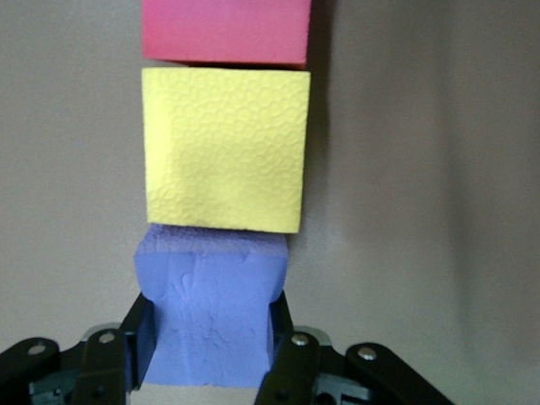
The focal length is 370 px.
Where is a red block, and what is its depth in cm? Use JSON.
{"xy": [226, 3], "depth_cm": 12.6}
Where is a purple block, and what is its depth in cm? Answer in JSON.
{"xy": [210, 299], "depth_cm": 13.8}
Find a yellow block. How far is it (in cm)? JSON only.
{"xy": [226, 151], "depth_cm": 13.5}
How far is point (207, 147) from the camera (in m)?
0.136
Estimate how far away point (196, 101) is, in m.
0.132
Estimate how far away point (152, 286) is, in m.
0.139
